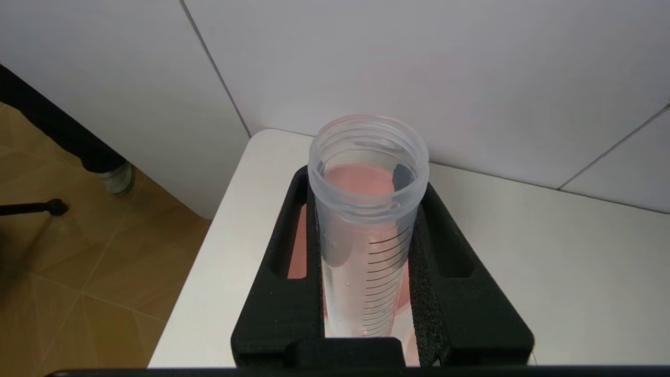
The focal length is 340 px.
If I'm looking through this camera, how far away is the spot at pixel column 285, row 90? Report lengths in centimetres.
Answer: The depth is 36.7 cm.
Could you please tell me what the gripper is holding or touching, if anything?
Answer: A clear plastic tube
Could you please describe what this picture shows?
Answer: A black gripper holds an open, clear plastic tube with dark graduation lines above a white table beside a white panel wall, with a brown floor and part of a person's leg and shoe visible at the left.
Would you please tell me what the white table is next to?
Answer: A white panel wall
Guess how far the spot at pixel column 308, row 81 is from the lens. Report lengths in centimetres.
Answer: Looks like 34.3 cm.
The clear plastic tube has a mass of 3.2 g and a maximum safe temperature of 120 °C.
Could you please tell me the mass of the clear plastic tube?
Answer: The clear plastic tube has a mass of 3.2 g.
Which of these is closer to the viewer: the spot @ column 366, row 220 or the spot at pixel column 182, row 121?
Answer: The spot @ column 366, row 220 is closest.
